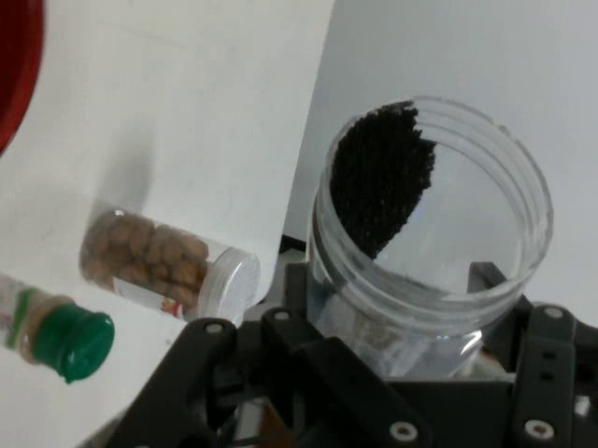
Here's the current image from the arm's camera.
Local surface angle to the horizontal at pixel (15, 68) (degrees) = 69
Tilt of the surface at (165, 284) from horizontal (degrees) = 87
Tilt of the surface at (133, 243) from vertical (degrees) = 0
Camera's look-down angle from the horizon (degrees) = 17
